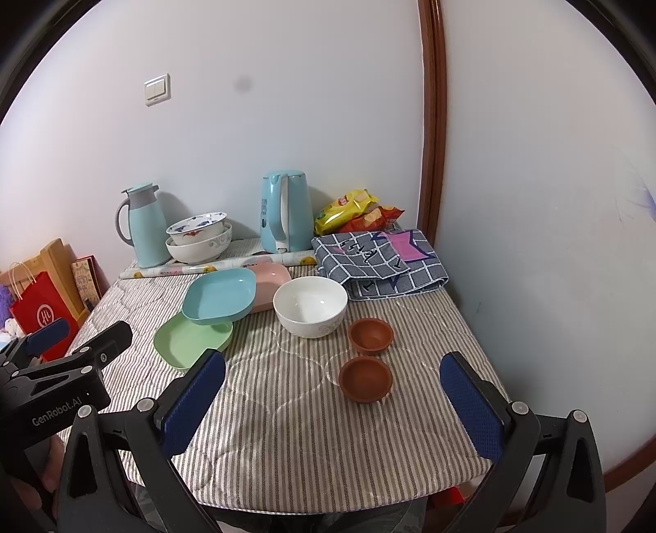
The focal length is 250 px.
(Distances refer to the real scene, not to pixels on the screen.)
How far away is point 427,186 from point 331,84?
41.4cm

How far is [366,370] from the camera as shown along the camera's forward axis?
33.3cm

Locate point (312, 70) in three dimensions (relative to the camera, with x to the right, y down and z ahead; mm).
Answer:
(-57, -564, 508)

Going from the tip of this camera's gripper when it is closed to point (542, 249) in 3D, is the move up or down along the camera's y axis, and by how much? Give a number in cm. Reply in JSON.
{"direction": "up", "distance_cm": 8.9}

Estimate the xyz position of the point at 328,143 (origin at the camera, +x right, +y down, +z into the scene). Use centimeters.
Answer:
(-1.4, -37.8, 63.1)

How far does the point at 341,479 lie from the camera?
0.223 m

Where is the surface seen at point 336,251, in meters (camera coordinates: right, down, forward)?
(0.008, -0.058, 0.534)

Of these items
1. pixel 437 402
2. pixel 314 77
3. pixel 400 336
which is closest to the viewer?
pixel 437 402

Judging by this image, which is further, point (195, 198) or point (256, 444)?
point (195, 198)

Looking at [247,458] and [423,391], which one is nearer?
[247,458]

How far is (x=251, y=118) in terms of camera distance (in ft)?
1.846

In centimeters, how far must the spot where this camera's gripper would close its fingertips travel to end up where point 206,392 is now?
6.9

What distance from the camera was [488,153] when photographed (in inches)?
17.00

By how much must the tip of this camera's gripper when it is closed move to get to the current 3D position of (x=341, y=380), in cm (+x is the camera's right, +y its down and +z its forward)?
(1.0, 9.6, 18.3)

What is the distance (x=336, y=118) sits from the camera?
1.949 feet

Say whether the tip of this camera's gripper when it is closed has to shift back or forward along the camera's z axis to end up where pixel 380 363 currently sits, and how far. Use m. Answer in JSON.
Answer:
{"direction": "forward", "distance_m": 0.202}

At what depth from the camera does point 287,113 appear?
0.570 metres

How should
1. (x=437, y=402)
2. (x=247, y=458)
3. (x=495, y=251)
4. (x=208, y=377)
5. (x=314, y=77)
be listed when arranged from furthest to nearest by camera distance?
(x=314, y=77)
(x=495, y=251)
(x=437, y=402)
(x=247, y=458)
(x=208, y=377)

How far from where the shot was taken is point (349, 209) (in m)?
0.632

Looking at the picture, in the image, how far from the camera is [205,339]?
0.399 metres

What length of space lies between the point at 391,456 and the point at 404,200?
702mm

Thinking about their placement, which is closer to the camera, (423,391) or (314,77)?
(423,391)

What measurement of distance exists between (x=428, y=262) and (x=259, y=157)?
1.717 ft

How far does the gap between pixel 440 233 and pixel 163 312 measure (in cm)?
78.5

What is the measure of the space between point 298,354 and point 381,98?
2.237ft

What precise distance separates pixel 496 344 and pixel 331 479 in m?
0.468

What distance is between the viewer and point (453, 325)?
16.81 inches
